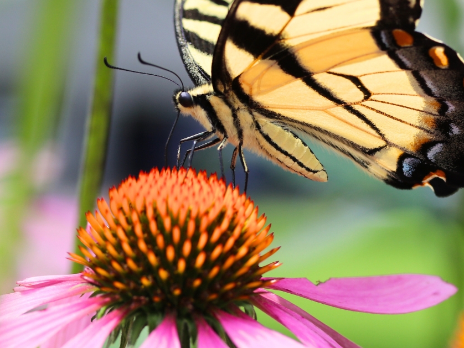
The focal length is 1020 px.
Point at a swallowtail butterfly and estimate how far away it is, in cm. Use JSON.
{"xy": [334, 46], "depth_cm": 22.0}
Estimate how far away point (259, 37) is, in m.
0.213
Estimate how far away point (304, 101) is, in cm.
22.3
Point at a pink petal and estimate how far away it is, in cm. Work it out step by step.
Pixel: (372, 291)
Endpoints: (266, 287), (456, 291)
Span in pixels = sqrt((456 - 266)^2 + (291 - 287)^2) = 190 px
True span: about 3.0 cm
Depth = focal length * true span / span in pixels = 1020 * 3.0 / 190 = 16.1 cm
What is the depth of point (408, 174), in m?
0.213
